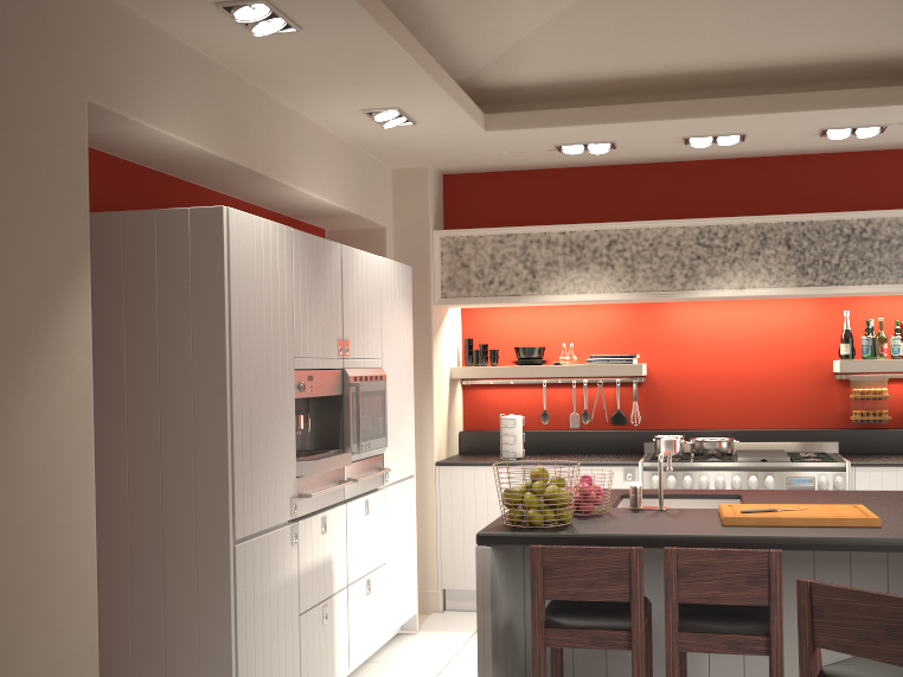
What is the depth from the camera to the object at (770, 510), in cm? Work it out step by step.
Opposite edges: (740, 512), (807, 509)
True size parallel to the image plane ≈ 25.7 cm
Size in the image = √((807 − 740)² + (512 − 509)²) = 67 px
Focal length ≈ 1050 px
Depth = focal length × true size / size in the image = 1050 × 25.7 / 67 = 402.8 cm
